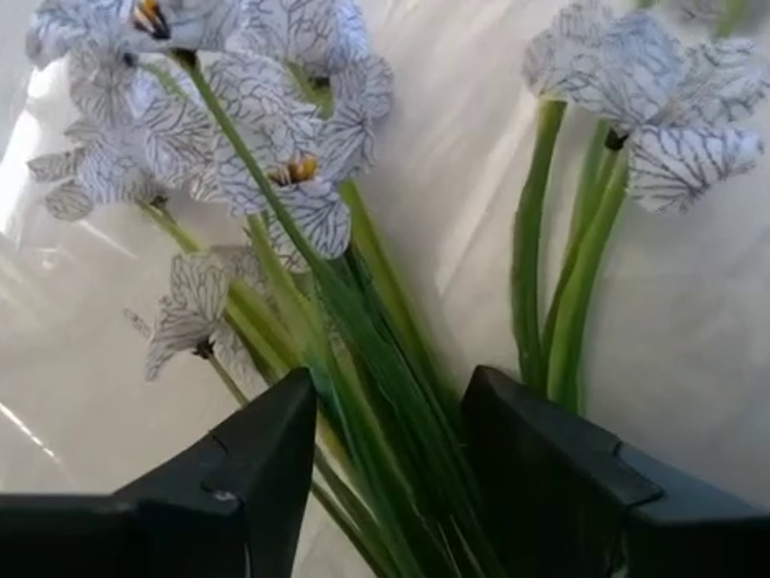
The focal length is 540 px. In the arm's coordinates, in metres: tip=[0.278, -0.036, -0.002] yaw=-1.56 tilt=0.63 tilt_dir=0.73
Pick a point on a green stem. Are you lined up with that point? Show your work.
Green stem: pixel (552, 110)
Spot straight below the gripper: (380, 397)
Offset right in the picture ≈ 0.035 m
Offset up in the picture ≈ 0.056 m
Picture right, in the arm's axes = (cos(yaw), sin(yaw)) = (cos(-1.56), sin(-1.56)) = (0.011, -1.000)
Picture up, in the arm's axes = (-sin(yaw), cos(yaw)) = (1.000, 0.011)
Move = offset right × picture right + offset up × picture up = 0.035 × (0.011, -1.000) + 0.056 × (1.000, 0.011) = (0.056, -0.034) m
Goal = tip + move = (0.278, -0.036) + (0.056, -0.034) = (0.334, -0.070) m
Length of the move = √(0.056² + (-0.034)²) = 0.066 m
Lined up (within 0.02 m)? 0.066 ≥ 0.02, so no
